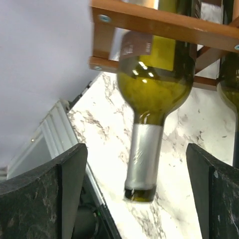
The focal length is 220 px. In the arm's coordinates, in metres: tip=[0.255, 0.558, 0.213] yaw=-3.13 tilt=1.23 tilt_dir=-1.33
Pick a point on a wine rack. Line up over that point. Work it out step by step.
Wine rack: at (192, 31)
Where the gripper would land: (215, 166)
Offset right in the picture ≈ 0.043 m (measured in the arm's xy plane; from this camera angle, the point appears left of the landing spot)
Offset up in the picture ≈ 0.081 m
Picture right, in the arm's axes = (cos(yaw), sin(yaw)) = (cos(-3.13), sin(-3.13)) = (-1.000, -0.012)
Picture up, in the arm's axes = (-sin(yaw), cos(yaw)) = (0.012, -1.000)
Move = offset right * picture right + offset up * picture up = 0.043 * (-1.000, -0.012) + 0.081 * (0.012, -1.000) = (-0.042, -0.082) m
Goal = tip + move = (0.255, 0.558) + (-0.042, -0.082) = (0.213, 0.476) m
Length of the move = sqrt((-0.042)^2 + (-0.082)^2) = 0.092 m
Lined up to begin with (within 0.02 m)? 0.092 >= 0.02, so no
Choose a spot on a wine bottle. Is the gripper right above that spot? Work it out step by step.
Wine bottle: at (152, 95)
Where the gripper would land: (215, 166)
Offset right in the picture ≈ -0.001 m
Offset up in the picture ≈ 0.048 m
Picture right, in the arm's axes = (cos(yaw), sin(yaw)) = (cos(-3.13), sin(-3.13)) = (-1.000, -0.012)
Picture up, in the arm's axes = (-sin(yaw), cos(yaw)) = (0.012, -1.000)
Move = offset right * picture right + offset up * picture up = -0.001 * (-1.000, -0.012) + 0.048 * (0.012, -1.000) = (0.002, -0.048) m
Goal = tip + move = (0.255, 0.558) + (0.002, -0.048) = (0.257, 0.510) m
Length of the move = sqrt(0.002^2 + (-0.048)^2) = 0.048 m
Lined up (within 0.02 m)? 0.048 >= 0.02, so no
